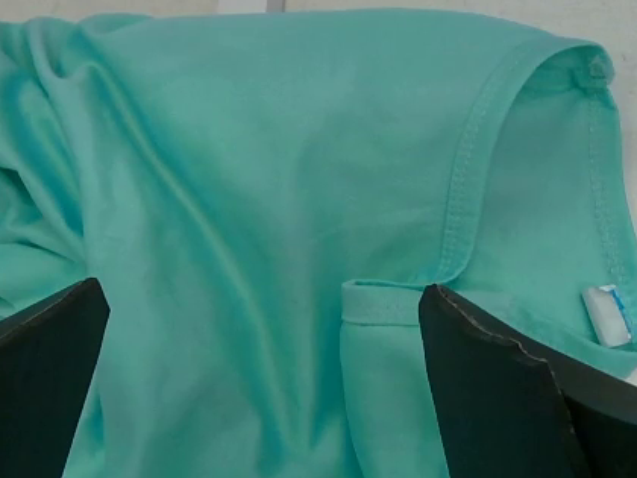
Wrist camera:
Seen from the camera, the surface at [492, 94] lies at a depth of 252 millimeters.
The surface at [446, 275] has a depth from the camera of 260 millimeters.
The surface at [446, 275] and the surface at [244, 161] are 100 millimeters apart.
